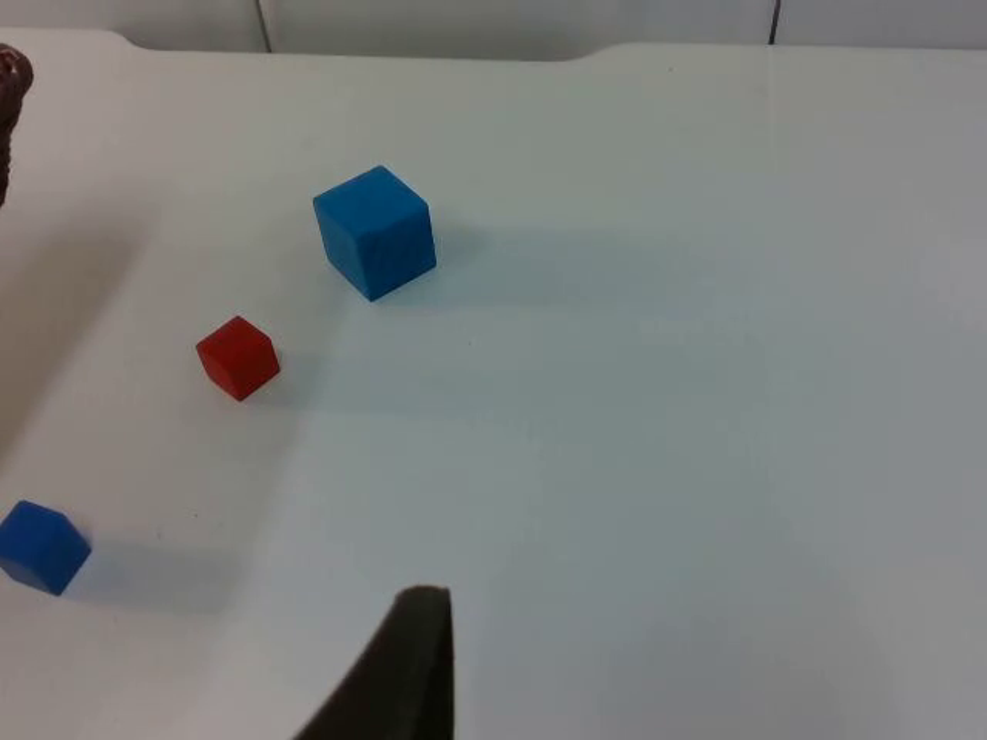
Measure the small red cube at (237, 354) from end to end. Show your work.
Actual size ~ 3.8 cm
Endpoints: (218, 328), (259, 386)
Apparent size = sqrt((259 - 218)**2 + (386 - 328)**2) = 71 px
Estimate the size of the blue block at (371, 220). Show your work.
Actual size ~ 6.6 cm
Endpoints: (352, 180), (403, 284)
Apparent size = sqrt((403 - 352)**2 + (284 - 180)**2) = 116 px
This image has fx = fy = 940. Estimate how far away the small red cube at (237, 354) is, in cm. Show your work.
Distance from the camera = focal length * actual size / apparent size = 940 * 3.8 / 71 = 50.3 cm
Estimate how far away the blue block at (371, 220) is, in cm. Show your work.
Distance from the camera = focal length * actual size / apparent size = 940 * 6.6 / 116 = 53.5 cm
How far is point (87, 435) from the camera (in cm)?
50.3
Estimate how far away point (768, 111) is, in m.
0.657
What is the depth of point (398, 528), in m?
0.454
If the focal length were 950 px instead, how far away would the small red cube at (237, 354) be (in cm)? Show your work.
Distance from the camera = focal length * actual size / apparent size = 950 * 3.8 / 71 = 50.8 cm
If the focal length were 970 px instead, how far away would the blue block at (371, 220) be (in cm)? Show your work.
Distance from the camera = focal length * actual size / apparent size = 970 * 6.6 / 116 = 55.2 cm
